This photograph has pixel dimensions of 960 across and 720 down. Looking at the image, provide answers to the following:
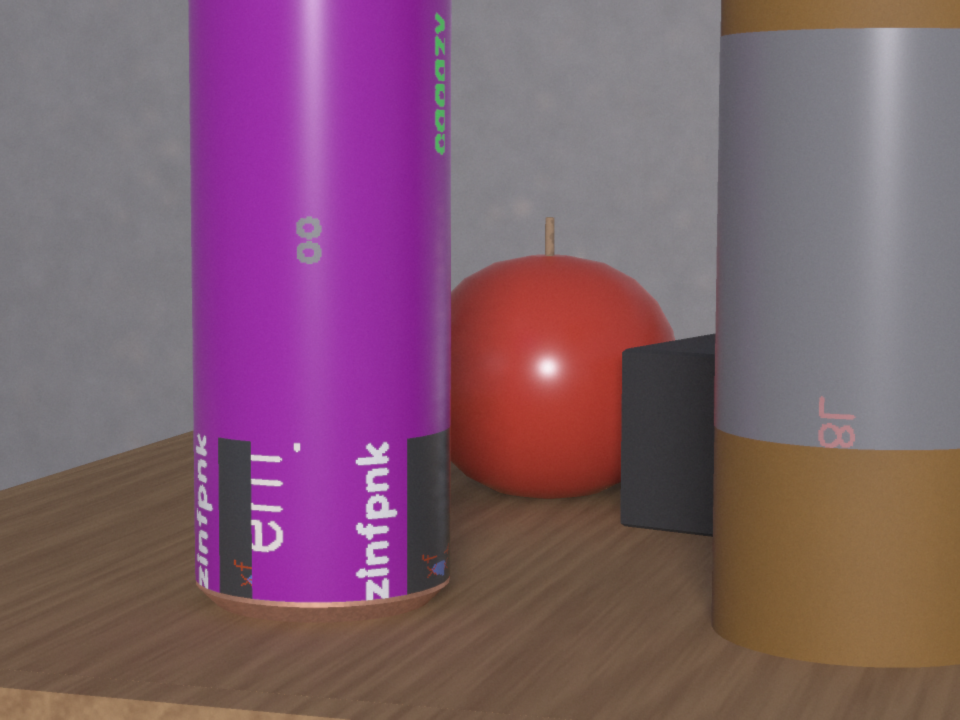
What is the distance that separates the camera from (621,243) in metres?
3.450

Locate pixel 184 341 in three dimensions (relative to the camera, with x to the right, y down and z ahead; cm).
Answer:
(-54.5, -3.4, 373.1)

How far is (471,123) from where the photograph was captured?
3.513 metres

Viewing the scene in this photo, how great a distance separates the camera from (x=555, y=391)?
1.668 feet

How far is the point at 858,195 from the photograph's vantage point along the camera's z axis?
0.360m

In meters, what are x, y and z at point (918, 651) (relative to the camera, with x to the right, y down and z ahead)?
(0.080, 0.053, 0.368)

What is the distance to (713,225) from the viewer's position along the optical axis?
3397mm

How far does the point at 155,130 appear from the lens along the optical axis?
12.160 ft

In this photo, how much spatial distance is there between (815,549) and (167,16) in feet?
11.252

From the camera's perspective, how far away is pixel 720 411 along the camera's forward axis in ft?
1.274

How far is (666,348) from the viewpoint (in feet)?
1.637

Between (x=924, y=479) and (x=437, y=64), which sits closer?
(x=924, y=479)

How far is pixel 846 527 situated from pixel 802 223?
0.183 ft

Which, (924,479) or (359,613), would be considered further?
(359,613)

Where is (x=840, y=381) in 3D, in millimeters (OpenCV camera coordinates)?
(65, 4, 364)

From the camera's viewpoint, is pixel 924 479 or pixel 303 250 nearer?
pixel 924 479

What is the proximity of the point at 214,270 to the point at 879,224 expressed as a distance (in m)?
0.129

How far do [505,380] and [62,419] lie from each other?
341.4cm

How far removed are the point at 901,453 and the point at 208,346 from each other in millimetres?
137

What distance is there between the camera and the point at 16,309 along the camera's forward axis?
12.585 feet

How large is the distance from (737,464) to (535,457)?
138mm
